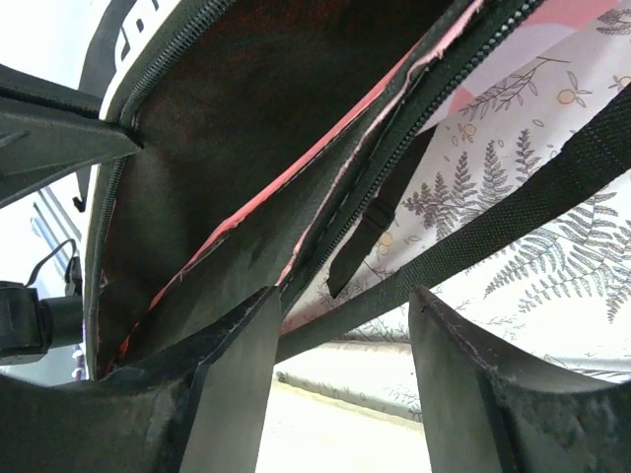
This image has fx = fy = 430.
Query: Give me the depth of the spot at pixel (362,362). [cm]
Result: approx. 31.2 cm
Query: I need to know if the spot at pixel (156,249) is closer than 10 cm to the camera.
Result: nope
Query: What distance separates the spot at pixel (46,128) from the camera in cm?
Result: approx. 15.2 cm
